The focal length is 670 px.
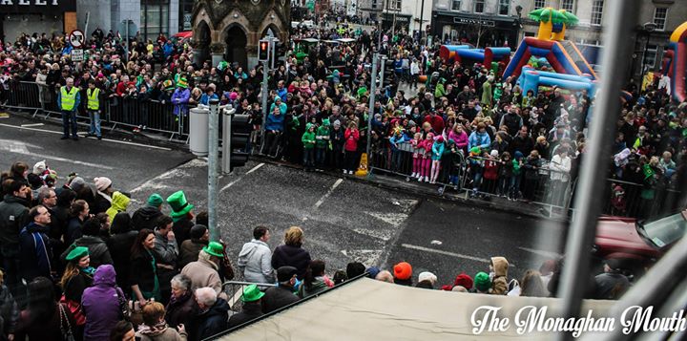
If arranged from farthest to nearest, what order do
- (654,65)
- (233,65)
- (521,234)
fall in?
(233,65) → (521,234) → (654,65)

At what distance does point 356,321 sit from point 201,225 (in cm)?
441

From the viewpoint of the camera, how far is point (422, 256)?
10.9m

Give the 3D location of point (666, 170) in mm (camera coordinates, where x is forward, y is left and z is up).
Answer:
(1376, -666, 0)

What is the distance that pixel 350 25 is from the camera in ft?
219

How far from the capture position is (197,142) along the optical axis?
8164 millimetres

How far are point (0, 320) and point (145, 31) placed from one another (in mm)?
33189

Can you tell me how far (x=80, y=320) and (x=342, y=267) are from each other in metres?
4.93

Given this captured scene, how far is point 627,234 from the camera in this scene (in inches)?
58.4

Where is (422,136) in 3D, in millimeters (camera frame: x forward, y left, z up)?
(14727, -1737, 758)

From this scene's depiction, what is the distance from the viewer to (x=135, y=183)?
13531 millimetres

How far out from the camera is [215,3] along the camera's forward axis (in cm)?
2148

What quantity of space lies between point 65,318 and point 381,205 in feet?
27.0

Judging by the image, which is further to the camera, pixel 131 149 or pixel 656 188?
pixel 131 149

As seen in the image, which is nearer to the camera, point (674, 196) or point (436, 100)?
point (674, 196)

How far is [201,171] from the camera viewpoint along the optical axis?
14750 millimetres

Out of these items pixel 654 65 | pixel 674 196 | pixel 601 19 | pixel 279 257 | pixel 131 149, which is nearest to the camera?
pixel 601 19

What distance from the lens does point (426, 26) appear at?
58.5 meters

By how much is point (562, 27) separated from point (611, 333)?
63 cm

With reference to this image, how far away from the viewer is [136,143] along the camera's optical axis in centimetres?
1661

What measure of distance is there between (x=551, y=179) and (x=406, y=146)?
1292 cm

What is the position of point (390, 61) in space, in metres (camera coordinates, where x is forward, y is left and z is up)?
(16.08, -1.14, 2.62)
